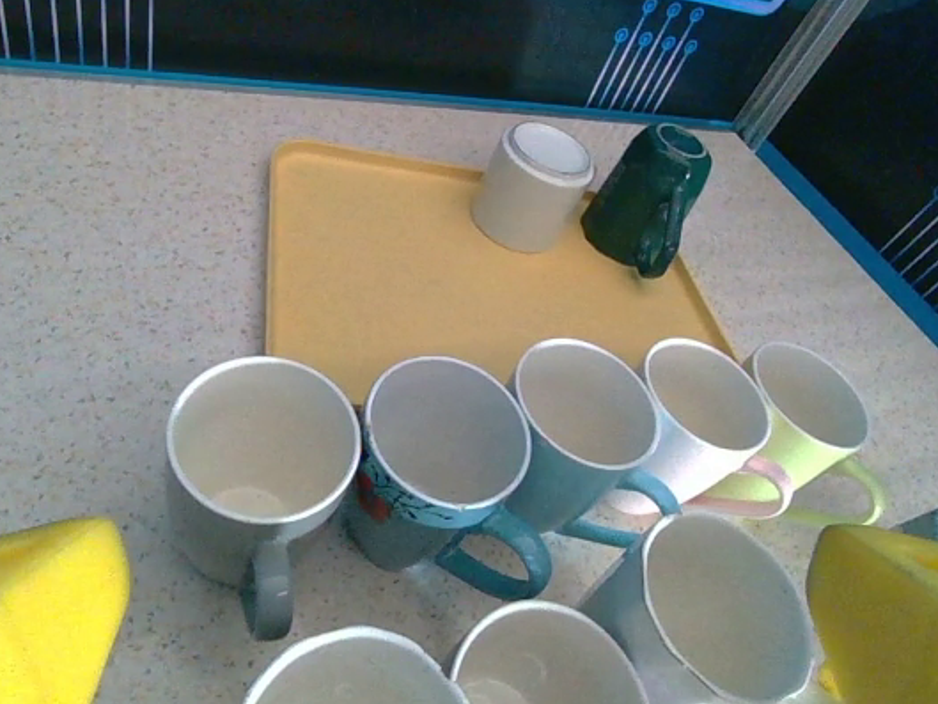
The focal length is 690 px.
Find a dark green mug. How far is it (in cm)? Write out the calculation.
Pixel: (635, 219)
Edges: (614, 260), (687, 132)
Apparent size = √((687 − 614)² + (260 − 132)²) = 147 px
Physical size ≈ 12.5 cm
Depth = focal length × physical size ÷ apparent size = 690 × 12.5 ÷ 147 = 58.7 cm
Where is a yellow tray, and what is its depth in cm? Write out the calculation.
Pixel: (382, 272)
Edges: (267, 261), (726, 339)
Apparent size = √((726 − 267)² + (339 − 261)²) = 466 px
Physical size ≈ 38.3 cm
Depth = focal length × physical size ÷ apparent size = 690 × 38.3 ÷ 466 = 56.7 cm
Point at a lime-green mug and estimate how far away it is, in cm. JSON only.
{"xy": [836, 422], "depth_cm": 44.4}
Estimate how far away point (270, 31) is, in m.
0.644
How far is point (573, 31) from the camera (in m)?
0.768
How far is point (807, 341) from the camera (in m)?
0.648
